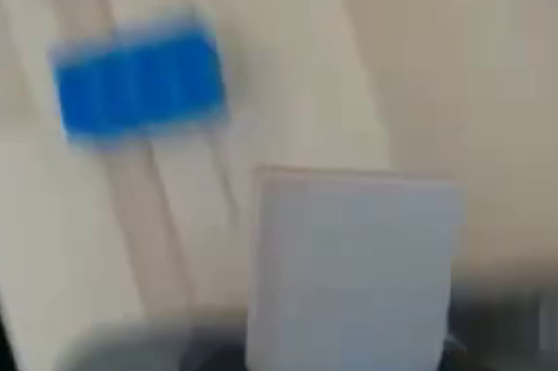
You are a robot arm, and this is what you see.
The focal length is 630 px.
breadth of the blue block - 3.8cm
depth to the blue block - 25.0cm
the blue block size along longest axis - 6.8cm
